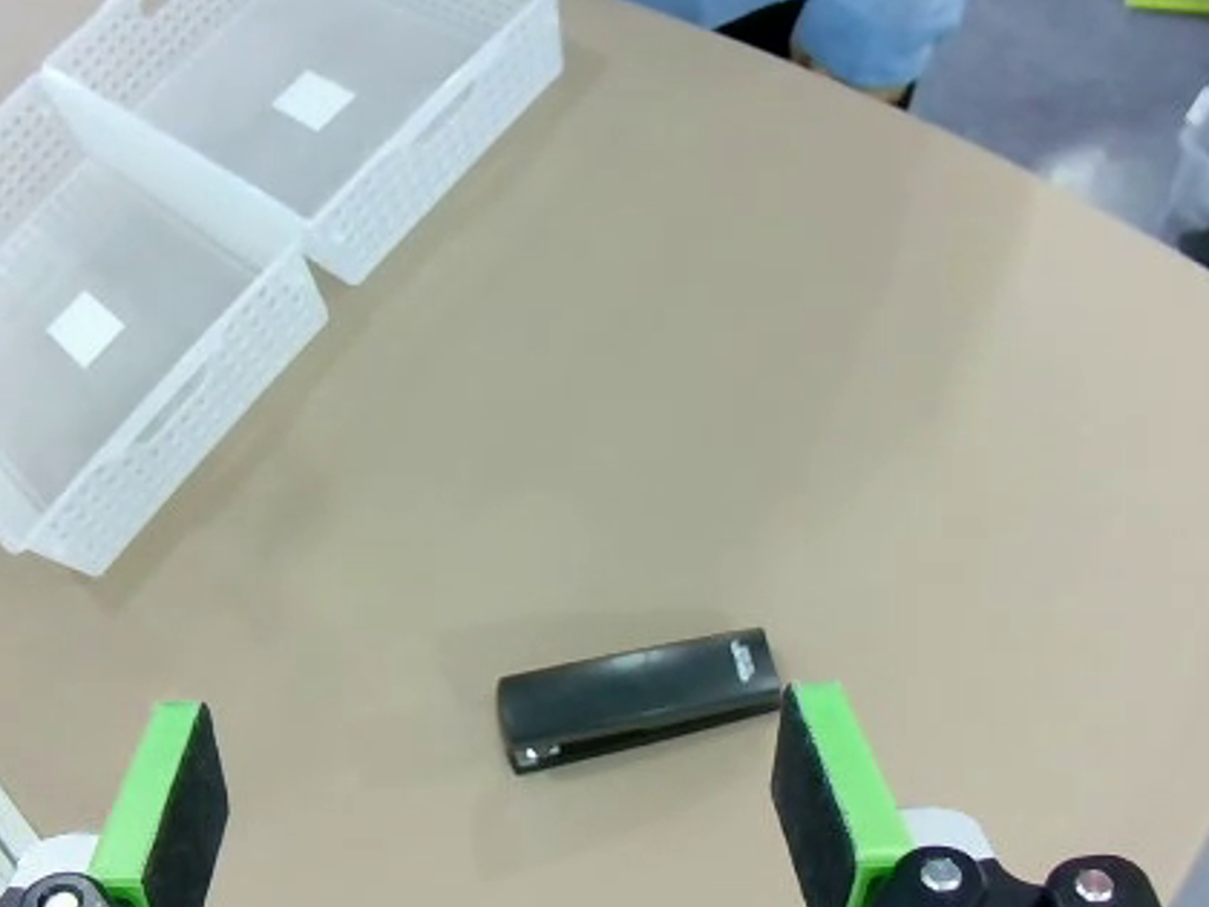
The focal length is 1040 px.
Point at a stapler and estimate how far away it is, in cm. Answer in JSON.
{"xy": [646, 698], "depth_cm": 40.2}
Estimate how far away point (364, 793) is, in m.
0.45
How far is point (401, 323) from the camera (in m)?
0.56
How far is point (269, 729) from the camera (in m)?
0.47
